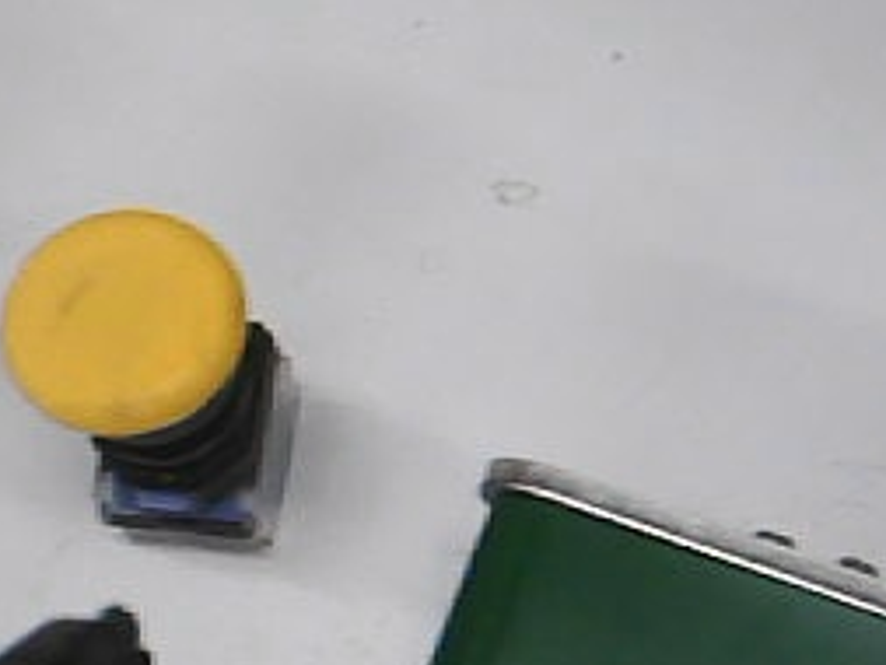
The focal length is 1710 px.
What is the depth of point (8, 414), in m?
0.336
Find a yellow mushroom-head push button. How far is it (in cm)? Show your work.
Pixel: (127, 330)
Edges: (87, 433), (258, 323)
Size in the image = √((258 - 87)² + (433 - 323)²) = 203 px
Real size ≈ 3.0 cm
Distance from the camera = focal length · real size / size in the image = 1710 · 3.0 / 203 = 25.3 cm
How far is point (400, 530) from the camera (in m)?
0.329
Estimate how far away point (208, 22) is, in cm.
37.2
